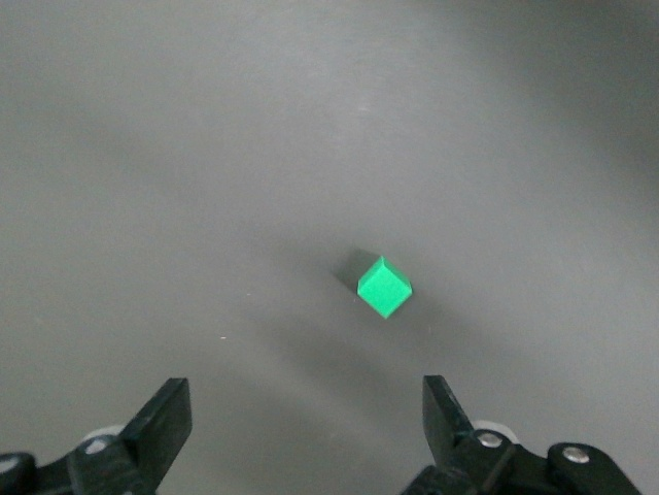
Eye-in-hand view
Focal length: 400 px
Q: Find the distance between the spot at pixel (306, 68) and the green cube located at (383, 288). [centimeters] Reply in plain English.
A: That's roughly 20.5 centimetres.
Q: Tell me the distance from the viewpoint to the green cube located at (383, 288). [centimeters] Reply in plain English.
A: Depth: 35.7 centimetres.
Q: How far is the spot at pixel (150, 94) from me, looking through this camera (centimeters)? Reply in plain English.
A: 36.5 centimetres.
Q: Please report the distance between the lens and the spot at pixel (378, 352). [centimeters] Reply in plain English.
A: Roughly 40.4 centimetres.
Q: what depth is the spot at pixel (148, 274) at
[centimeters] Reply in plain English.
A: About 40.7 centimetres.
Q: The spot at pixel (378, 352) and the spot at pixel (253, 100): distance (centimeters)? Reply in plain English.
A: The distance is about 26.9 centimetres.
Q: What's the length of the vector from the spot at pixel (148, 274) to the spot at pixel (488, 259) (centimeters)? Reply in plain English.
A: Somewhere around 33.7 centimetres.
